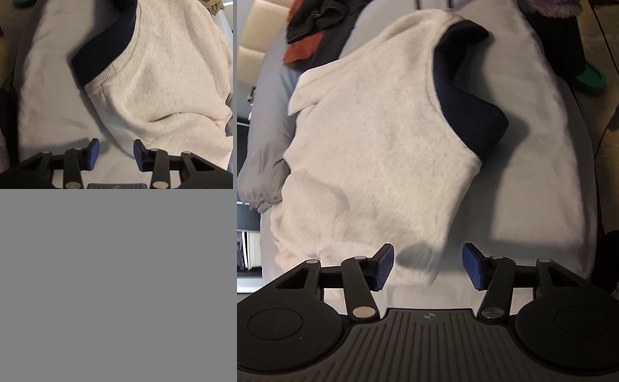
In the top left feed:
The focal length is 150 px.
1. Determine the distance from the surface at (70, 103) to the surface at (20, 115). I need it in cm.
6.2
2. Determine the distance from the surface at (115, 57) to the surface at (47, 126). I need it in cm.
10.8
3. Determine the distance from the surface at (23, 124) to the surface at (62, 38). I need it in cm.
11.1
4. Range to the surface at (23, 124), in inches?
5.4
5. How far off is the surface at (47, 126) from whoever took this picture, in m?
0.151
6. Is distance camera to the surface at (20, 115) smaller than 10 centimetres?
Nope
